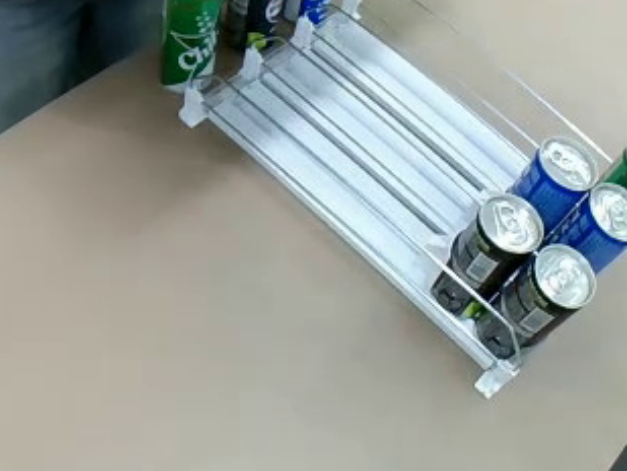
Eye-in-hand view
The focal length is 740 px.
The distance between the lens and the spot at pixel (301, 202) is 656 millimetres.
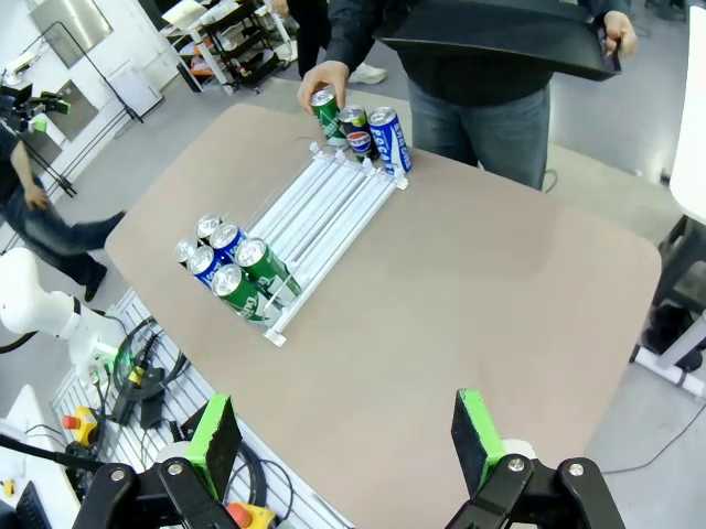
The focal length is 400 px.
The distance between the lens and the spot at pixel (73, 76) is 3037 millimetres.
